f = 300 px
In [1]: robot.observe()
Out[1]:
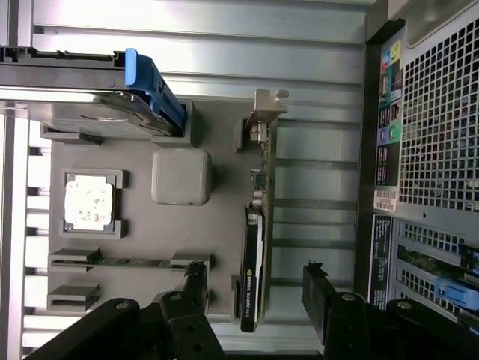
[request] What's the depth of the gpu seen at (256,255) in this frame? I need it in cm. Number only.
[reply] 21.4
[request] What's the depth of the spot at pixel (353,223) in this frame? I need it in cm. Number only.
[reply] 29.6
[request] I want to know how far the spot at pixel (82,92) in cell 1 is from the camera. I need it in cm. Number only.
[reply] 13.9
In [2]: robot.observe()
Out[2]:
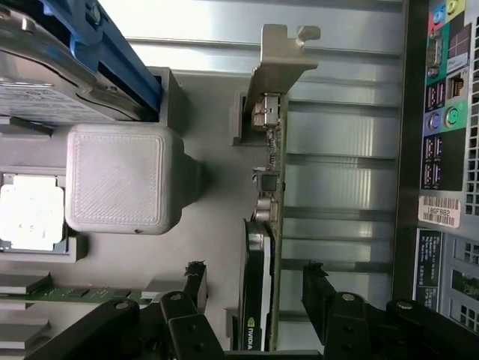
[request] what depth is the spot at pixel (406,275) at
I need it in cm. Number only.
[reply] 20.8
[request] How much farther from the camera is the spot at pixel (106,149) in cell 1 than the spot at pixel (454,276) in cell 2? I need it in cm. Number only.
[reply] 8.9
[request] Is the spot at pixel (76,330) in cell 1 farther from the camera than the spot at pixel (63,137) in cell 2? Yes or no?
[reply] No.
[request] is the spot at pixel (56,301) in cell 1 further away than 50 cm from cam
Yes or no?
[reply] No.
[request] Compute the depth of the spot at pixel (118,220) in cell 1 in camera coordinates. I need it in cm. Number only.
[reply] 28.0
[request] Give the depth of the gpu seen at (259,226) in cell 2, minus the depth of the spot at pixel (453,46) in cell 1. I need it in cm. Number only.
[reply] -3.8
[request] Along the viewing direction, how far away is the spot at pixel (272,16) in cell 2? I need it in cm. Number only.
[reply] 22.0
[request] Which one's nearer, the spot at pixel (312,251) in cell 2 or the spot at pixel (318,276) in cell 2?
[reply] spot at pixel (318,276) in cell 2
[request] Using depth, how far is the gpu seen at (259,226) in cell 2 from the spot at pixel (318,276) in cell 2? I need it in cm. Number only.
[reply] 3.7
